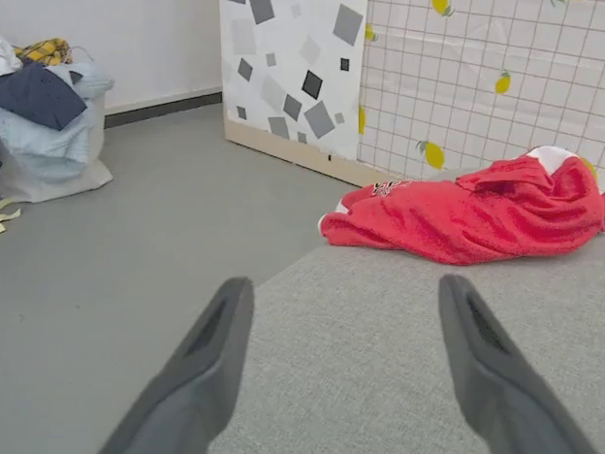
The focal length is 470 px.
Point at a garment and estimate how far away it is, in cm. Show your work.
Position in the image: (524, 209)
Edge pixels: (352, 245), (599, 190)
Apparent size = √((599 − 352)² + (245 − 190)²) = 253 px
Real size ≈ 21.4 cm
Depth = focal length × real size ÷ apparent size = 470 × 21.4 ÷ 253 = 39.8 cm
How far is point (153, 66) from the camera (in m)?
1.76
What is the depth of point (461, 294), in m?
0.10
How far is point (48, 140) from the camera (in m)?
1.09
